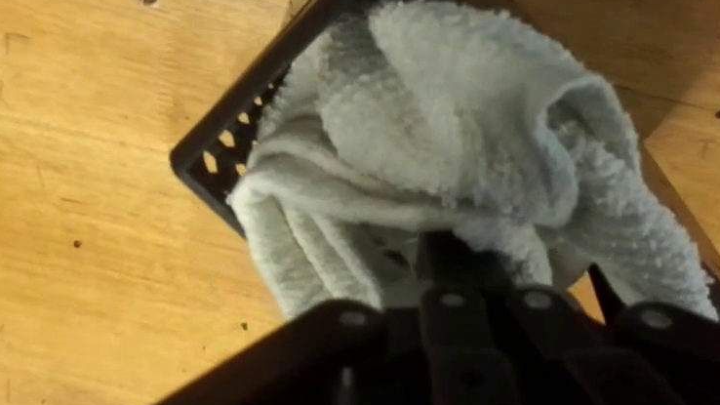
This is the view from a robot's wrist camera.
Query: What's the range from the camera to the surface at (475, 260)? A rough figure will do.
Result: 6 in.
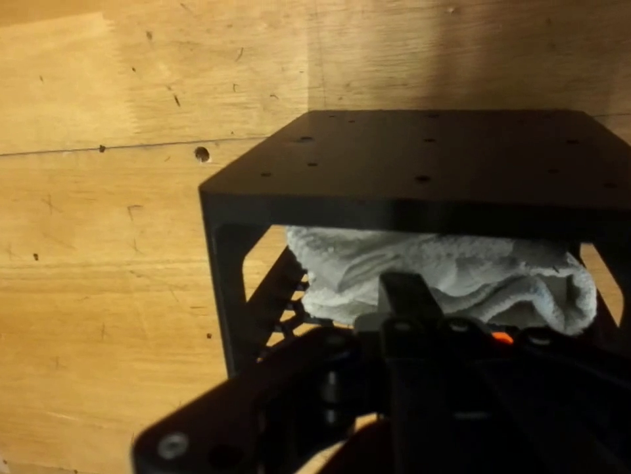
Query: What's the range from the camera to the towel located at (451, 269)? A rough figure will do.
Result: 7 in.
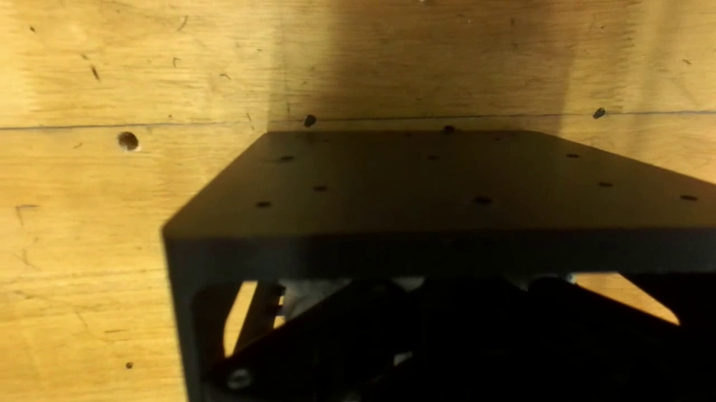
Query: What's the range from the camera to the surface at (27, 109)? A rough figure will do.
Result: 8 in.
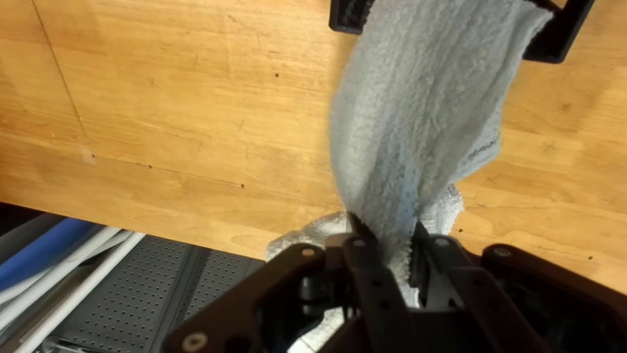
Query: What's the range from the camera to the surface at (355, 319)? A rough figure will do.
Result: 4 in.
